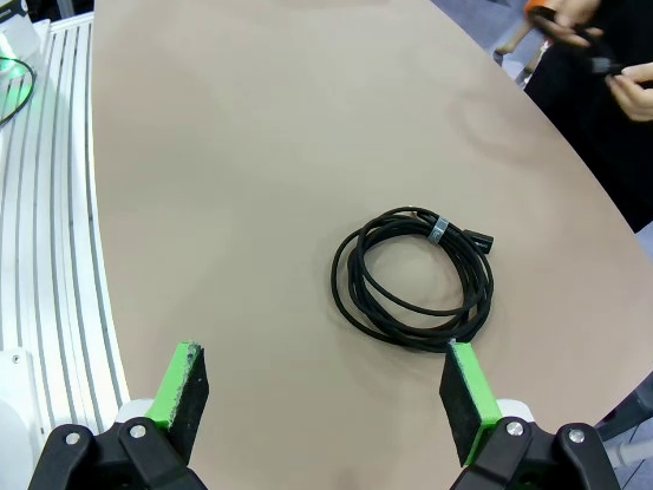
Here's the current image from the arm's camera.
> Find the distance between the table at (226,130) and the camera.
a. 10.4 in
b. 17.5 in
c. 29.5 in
b.
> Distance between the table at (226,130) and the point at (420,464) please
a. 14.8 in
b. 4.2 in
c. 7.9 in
a.
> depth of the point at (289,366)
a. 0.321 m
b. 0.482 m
a.
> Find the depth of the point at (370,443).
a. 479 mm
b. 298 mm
b.
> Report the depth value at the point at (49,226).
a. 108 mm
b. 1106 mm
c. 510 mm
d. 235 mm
c.
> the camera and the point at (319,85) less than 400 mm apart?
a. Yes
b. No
b.
